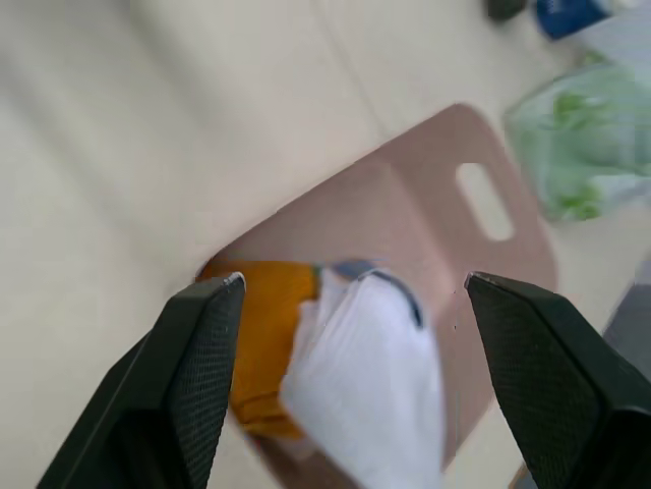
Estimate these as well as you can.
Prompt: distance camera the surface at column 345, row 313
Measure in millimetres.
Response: around 187 millimetres

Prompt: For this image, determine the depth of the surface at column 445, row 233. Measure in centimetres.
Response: around 34.0 centimetres

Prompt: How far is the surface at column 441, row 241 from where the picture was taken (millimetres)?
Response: around 343 millimetres

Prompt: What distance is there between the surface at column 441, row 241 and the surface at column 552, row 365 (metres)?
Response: around 0.284 metres

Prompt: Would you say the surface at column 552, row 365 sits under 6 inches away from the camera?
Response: yes

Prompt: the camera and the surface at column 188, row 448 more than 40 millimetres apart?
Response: yes

